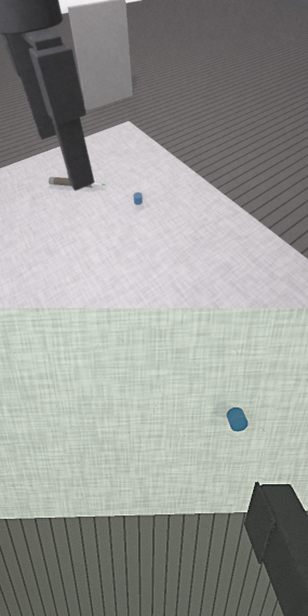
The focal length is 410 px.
Input: Range to the cap seen at column 237, row 419?
a. 40.7 cm
b. 26.3 cm
c. 63.2 cm
d. 98.0 cm
Output: a.
Input: Point column 34, row 514 or point column 81, row 573, farther from camera?
a. point column 34, row 514
b. point column 81, row 573
Output: b.
Input: Taking depth into account, what's the distance between point column 255, row 348 and the cap seen at column 237, row 419?
a. 10.3 cm
b. 22.1 cm
c. 15.0 cm
d. 7.0 cm
Output: d.
